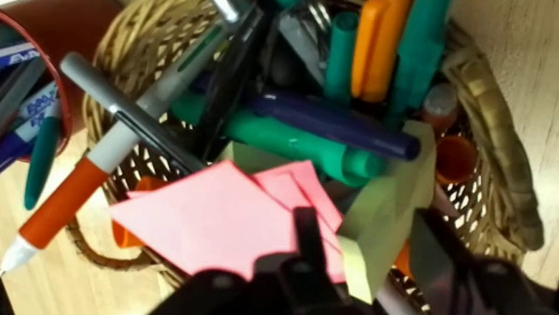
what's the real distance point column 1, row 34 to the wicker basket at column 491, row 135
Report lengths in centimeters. ~26.9 centimetres
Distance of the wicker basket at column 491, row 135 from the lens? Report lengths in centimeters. ~13.4 centimetres
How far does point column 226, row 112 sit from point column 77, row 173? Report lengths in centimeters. ~7.2 centimetres
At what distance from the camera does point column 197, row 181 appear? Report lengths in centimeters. ~18.5 centimetres
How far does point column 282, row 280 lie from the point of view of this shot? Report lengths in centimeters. ~11.9 centimetres
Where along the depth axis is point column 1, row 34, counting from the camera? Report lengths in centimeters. ~29.3 centimetres
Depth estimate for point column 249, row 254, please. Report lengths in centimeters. ~20.0 centimetres
